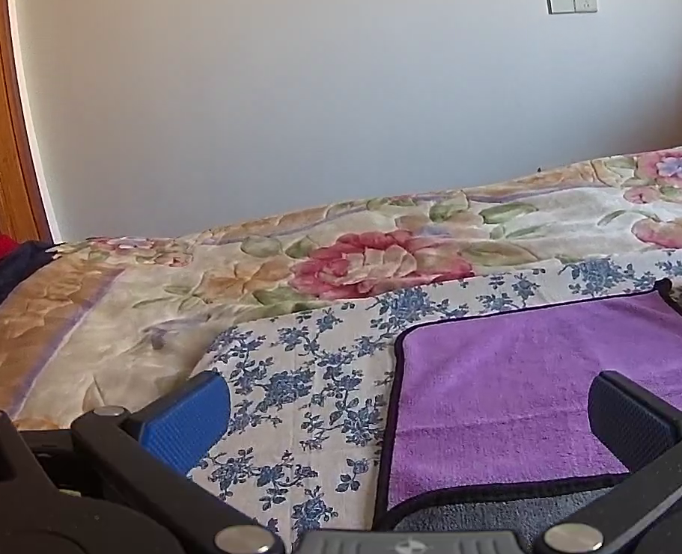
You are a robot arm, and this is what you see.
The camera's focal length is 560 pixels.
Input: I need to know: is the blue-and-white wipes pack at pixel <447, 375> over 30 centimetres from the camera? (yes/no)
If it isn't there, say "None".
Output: None
Input: How far from the camera would you say the purple towel at pixel <528, 388> is? Spell it out. If it isn't there, say "None".
Output: Forty centimetres
Input: For this photo, is the point at <591, 54> or the blue-flowered white cloth at pixel <303, 365> closer to the camera? If it isn't there, say "None".
Output: The blue-flowered white cloth at pixel <303, 365>
Input: So how far away from us is the point at <310, 162> in this picture? Spell it out.
Output: One hundred seventy-two centimetres
Input: how far apart the point at <349, 417> and the point at <94, 204>
Spell it out.
Output: One hundred sixty-eight centimetres
